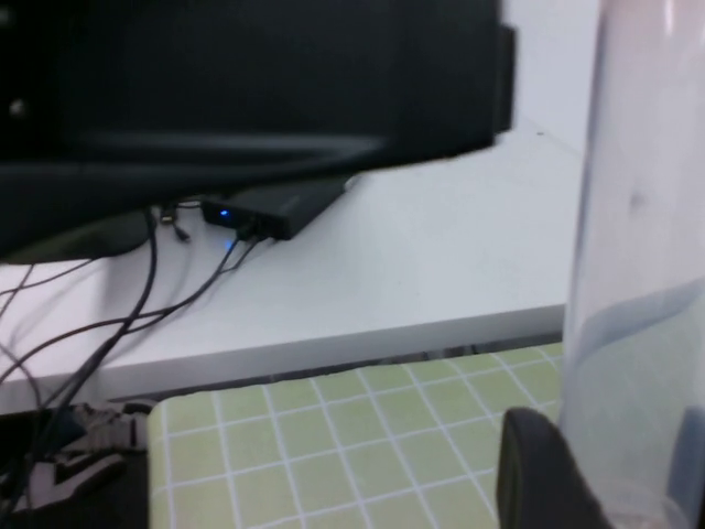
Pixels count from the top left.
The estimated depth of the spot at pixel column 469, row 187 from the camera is 73.8 cm.
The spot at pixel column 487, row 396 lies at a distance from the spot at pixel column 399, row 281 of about 14.0 cm.
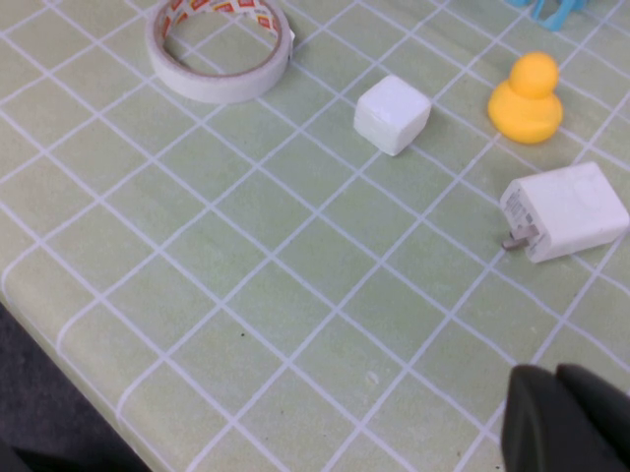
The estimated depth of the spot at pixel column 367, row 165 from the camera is 38.4 cm.
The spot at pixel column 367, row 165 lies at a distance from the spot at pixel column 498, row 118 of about 9.4 cm.
